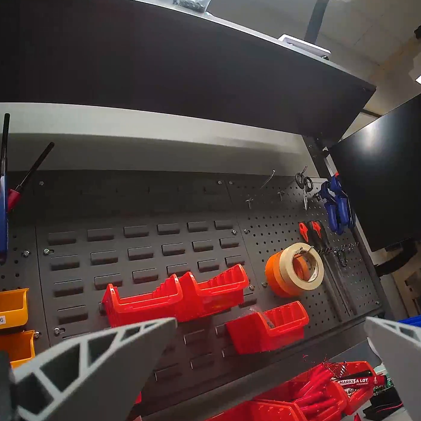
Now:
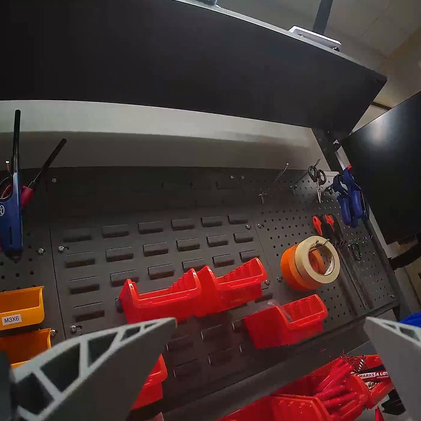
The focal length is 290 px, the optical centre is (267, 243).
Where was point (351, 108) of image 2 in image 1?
[340, 116]
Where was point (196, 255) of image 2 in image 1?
[181, 260]
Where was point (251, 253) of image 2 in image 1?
[236, 258]
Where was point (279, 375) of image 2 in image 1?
[261, 380]
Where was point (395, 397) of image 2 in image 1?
[376, 403]
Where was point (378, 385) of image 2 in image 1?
[357, 392]
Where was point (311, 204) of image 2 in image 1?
[298, 210]
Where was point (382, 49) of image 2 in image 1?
[376, 57]
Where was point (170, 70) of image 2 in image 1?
[159, 76]
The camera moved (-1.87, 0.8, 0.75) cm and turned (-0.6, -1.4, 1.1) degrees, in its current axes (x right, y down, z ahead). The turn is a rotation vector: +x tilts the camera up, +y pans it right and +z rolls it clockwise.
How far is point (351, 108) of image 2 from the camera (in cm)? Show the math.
In image 1: (340, 116)
Lens distortion: too large to triangulate
Depth by eye ≈ 100.3 cm
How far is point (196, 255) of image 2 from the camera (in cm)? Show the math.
In image 1: (181, 260)
Lens distortion: small
Without the rotation = (181, 260) rotated by (0.6, 1.4, -1.1) degrees = (189, 258)
Disparity in x = 189 - 196 = -7 px, too small to triangulate
Depth by eye ≈ 65.0 cm
